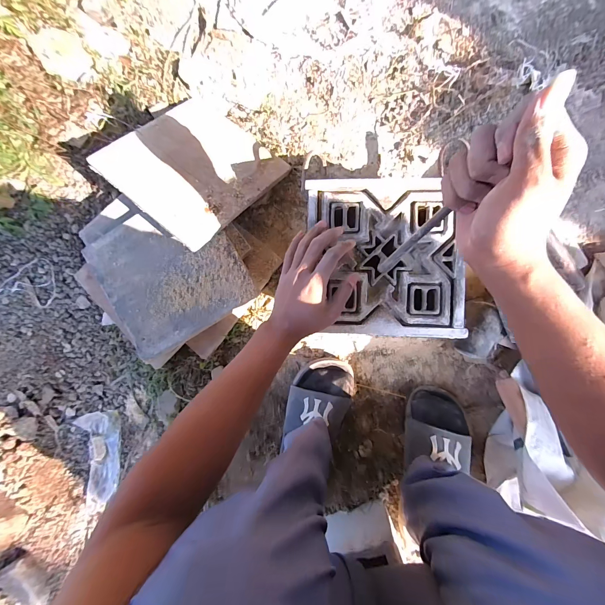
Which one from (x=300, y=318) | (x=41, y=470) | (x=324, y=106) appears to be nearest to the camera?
(x=300, y=318)

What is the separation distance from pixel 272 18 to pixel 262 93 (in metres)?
0.135

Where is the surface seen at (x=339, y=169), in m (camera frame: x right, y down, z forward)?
(0.071, -0.256, 0.553)

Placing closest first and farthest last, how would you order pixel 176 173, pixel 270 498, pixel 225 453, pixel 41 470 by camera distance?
1. pixel 270 498
2. pixel 225 453
3. pixel 176 173
4. pixel 41 470

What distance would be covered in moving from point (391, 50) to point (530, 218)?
0.531 m

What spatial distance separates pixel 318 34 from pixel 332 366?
2.081ft

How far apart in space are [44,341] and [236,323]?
42.6 centimetres

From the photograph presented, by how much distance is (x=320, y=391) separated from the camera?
21.05 inches

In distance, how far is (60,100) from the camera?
58.0 centimetres

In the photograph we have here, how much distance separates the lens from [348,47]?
0.538m

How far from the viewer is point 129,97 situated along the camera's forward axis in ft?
1.902

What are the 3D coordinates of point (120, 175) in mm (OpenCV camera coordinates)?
(-304, -213, 482)

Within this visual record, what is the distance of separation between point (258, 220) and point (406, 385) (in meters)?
0.436

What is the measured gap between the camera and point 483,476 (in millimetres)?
522

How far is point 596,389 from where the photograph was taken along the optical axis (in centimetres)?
22.0

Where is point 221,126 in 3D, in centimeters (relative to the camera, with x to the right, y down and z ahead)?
(-15.9, -34.4, 56.2)

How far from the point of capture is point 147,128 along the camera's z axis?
525 millimetres

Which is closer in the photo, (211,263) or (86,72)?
(211,263)

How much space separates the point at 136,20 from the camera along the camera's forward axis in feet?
1.906

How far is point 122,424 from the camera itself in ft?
2.017

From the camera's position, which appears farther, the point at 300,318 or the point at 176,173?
the point at 176,173

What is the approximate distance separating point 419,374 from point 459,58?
584 mm

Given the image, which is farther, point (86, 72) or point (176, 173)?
point (86, 72)
